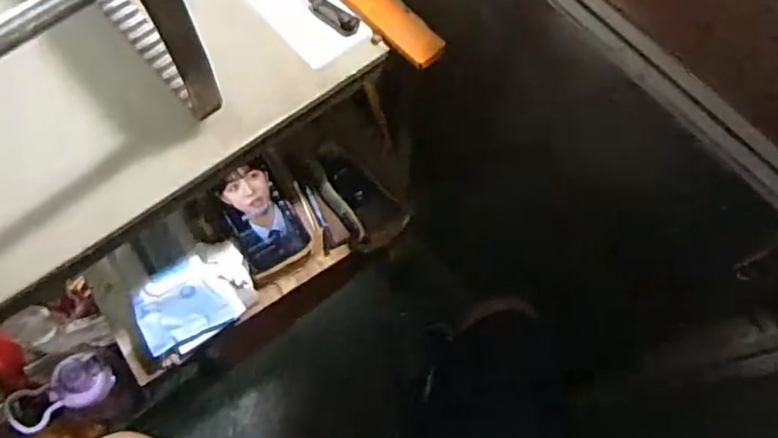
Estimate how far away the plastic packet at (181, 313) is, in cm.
61.4
